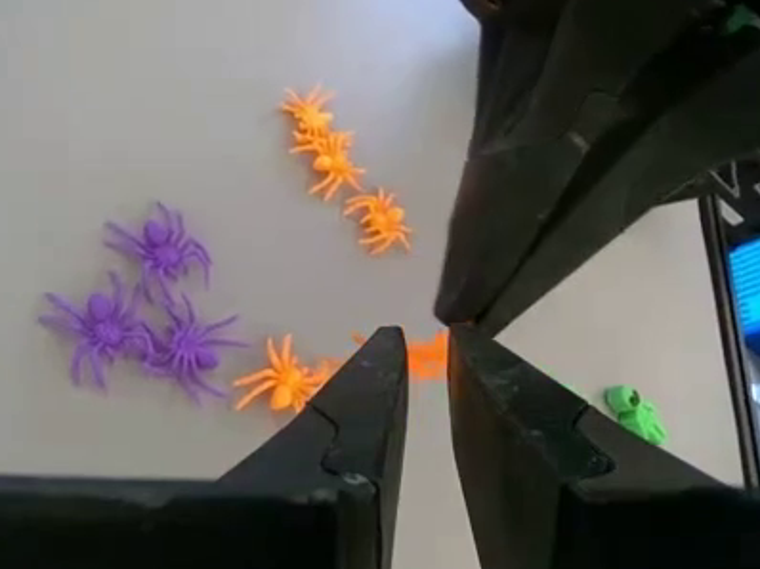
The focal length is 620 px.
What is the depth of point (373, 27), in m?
0.312
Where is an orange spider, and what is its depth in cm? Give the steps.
Pixel: (384, 226)
Edge pixels: (367, 195), (387, 247)
Span in pixels = √((387 − 367)² + (247 − 195)²) = 56 px
Physical span ≈ 2.3 cm
Depth = focal length × physical span ÷ span in pixels = 620 × 2.3 ÷ 56 = 25.5 cm
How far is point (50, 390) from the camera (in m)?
0.163
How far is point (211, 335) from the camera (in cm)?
19.5
